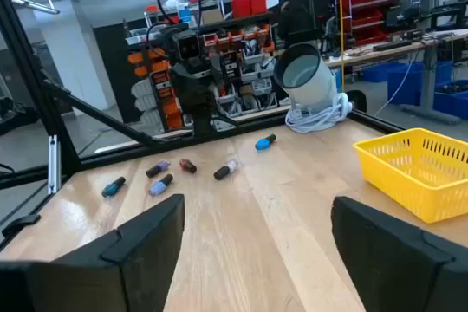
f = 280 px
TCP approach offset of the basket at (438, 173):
26 cm
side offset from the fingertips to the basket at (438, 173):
Right: 28 cm
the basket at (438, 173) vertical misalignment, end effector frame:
Down: 10 cm
